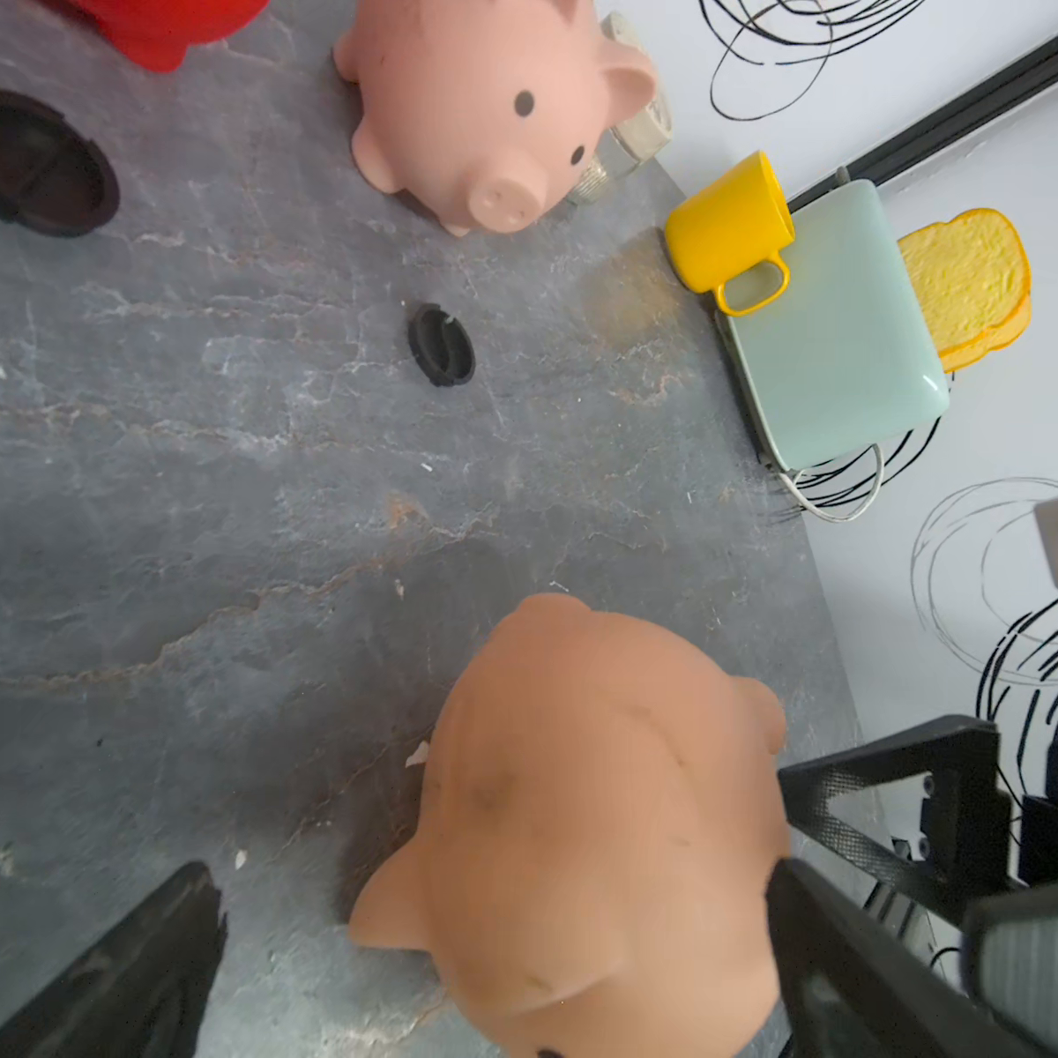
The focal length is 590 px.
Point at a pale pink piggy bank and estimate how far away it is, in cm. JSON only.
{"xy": [499, 85], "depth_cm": 21.6}
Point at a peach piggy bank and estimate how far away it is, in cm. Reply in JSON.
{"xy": [576, 883], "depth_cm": 12.6}
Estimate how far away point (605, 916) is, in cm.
12.4
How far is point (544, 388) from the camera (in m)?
0.333
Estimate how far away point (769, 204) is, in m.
0.514
